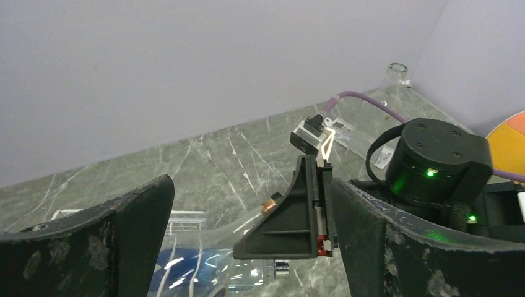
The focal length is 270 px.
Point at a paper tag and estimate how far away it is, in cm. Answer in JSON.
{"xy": [343, 128], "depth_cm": 69.7}
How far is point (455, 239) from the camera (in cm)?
6.5
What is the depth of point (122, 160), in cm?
61.3
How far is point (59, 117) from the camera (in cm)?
51.8
